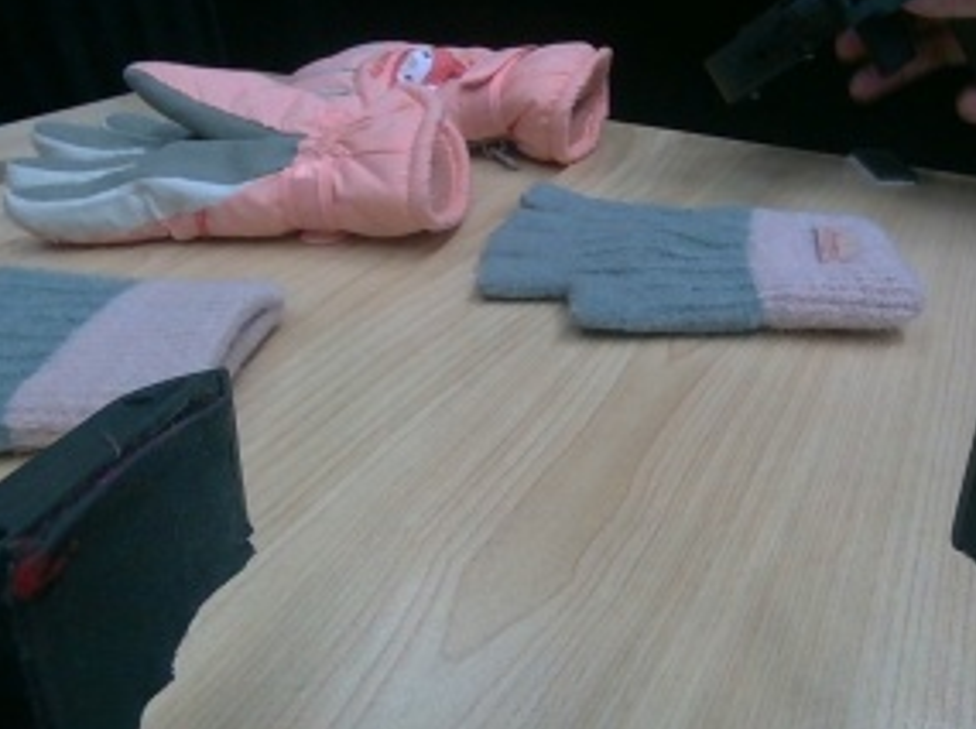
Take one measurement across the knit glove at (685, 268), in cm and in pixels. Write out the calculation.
Actual size ≈ 15.9 cm
Edges: (487, 248), (923, 293)
Size in the image = √((923 − 487)² + (293 − 248)²) = 438 px
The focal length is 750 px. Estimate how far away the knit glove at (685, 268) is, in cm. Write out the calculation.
Depth = focal length × actual size / size in the image = 750 × 15.9 / 438 = 27.2 cm
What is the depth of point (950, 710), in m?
0.141
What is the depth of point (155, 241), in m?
0.321
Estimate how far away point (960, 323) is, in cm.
26.4
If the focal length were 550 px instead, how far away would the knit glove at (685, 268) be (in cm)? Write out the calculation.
Depth = focal length × actual size / size in the image = 550 × 15.9 / 438 = 20.0 cm
